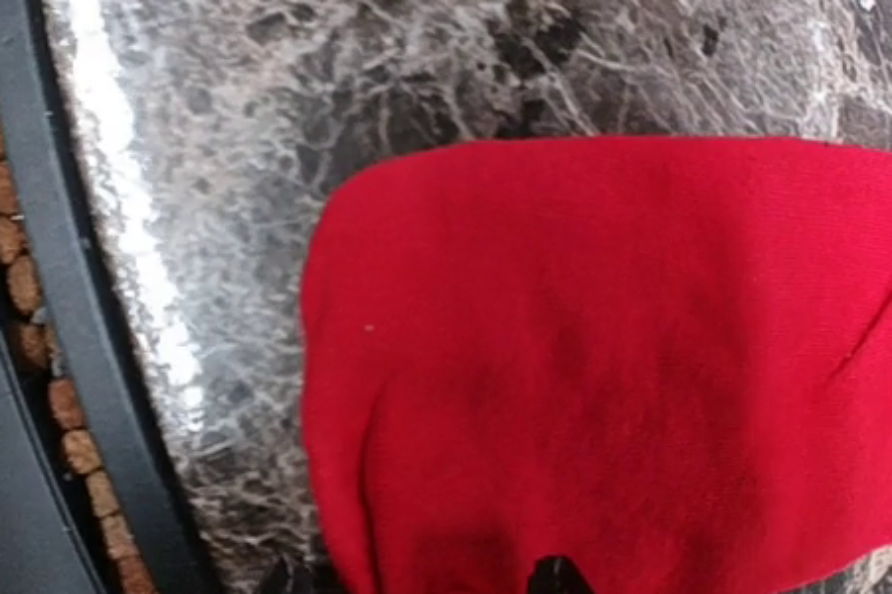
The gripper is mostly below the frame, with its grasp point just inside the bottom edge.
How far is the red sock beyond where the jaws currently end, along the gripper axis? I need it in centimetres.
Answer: 2.9 centimeters.
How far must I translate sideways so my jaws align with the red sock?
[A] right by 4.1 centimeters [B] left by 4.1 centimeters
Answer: A
